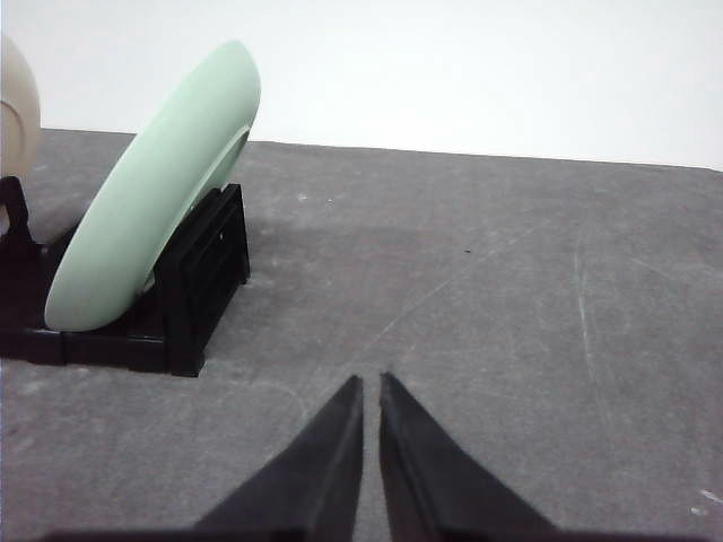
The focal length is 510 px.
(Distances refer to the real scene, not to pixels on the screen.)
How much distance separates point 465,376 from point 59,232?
14.84 inches

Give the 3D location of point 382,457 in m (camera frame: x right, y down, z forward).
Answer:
(0.002, 0.042, 0.114)

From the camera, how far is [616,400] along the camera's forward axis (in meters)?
0.30

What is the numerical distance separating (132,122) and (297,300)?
48.6cm

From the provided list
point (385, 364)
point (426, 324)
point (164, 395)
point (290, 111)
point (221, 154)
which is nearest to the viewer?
point (221, 154)

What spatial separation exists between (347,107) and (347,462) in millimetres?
644

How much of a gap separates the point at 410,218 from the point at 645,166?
373 millimetres

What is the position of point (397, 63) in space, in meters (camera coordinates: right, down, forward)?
(0.033, -0.262, 0.651)

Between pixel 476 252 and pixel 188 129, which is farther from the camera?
pixel 476 252

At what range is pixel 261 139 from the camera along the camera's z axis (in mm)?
709

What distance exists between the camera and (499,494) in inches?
2.95

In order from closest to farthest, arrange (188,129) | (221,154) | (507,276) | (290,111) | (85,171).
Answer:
1. (188,129)
2. (221,154)
3. (507,276)
4. (85,171)
5. (290,111)

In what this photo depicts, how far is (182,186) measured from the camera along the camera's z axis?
239 millimetres

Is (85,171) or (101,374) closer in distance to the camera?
(101,374)

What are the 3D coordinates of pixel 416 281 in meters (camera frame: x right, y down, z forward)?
(0.036, 0.010, 0.408)

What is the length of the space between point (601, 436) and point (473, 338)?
0.324 feet

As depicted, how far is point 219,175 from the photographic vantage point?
0.30 metres

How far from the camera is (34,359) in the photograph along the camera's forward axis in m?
0.31

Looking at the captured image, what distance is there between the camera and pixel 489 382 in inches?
12.28

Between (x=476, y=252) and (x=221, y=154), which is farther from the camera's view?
(x=476, y=252)

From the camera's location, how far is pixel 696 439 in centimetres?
27.9

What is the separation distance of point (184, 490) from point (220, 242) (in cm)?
15.8

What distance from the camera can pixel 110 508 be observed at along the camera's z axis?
0.23 meters
